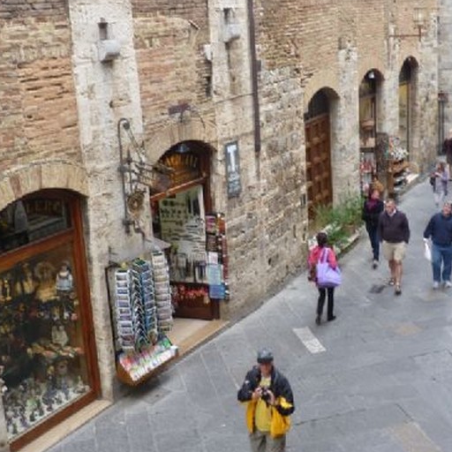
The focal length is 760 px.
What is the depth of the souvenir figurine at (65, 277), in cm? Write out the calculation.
Opposite edges: (65, 262), (65, 293)
Actual span ≈ 33.7 cm
Span in pixels = 293 - 262 = 31 px
Distance = focal length * actual span / span in pixels = 760 * 33.7 / 31 = 826.2 cm
